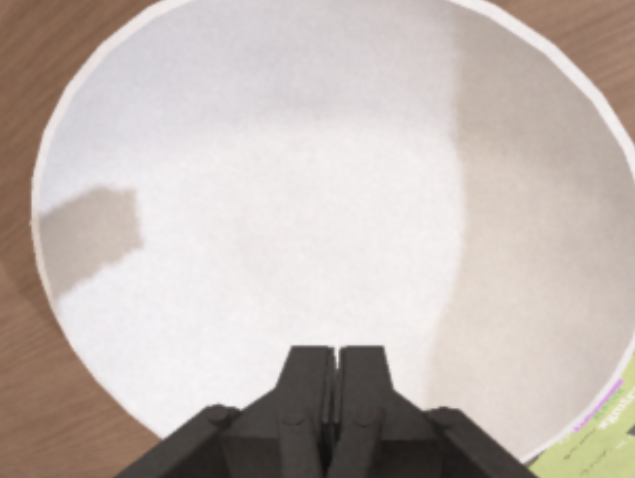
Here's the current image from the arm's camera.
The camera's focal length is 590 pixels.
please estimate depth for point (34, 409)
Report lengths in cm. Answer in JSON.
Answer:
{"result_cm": 30.8}
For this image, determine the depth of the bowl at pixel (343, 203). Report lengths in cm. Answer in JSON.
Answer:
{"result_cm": 20.2}
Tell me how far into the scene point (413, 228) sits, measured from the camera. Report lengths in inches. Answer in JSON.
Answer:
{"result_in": 8.0}
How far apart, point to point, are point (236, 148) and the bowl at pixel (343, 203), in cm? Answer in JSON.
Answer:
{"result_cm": 4.1}
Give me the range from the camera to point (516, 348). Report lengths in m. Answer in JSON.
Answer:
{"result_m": 0.206}
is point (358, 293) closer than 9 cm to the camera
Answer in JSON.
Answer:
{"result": false}
